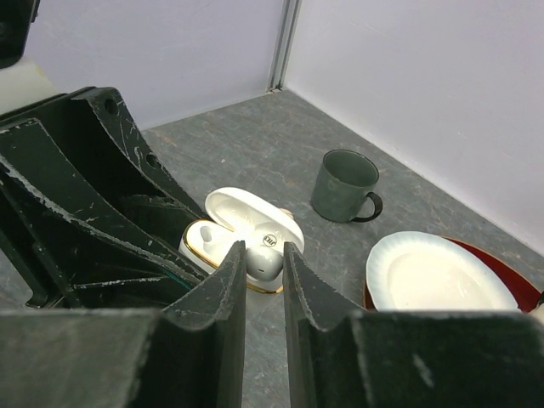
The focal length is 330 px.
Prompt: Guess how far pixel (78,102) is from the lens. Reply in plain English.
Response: 0.151 m.

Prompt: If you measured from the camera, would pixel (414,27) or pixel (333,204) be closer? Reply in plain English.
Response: Should be pixel (333,204).

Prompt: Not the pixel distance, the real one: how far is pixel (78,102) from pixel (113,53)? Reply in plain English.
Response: Just about 0.515 m.

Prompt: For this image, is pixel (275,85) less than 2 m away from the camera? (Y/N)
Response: Y.

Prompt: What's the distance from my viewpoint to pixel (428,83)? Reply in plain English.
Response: About 0.641 m from the camera.

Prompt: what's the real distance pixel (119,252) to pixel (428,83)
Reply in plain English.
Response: Straight line: 0.670 m.

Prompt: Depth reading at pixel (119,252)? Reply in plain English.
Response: The depth is 0.151 m.

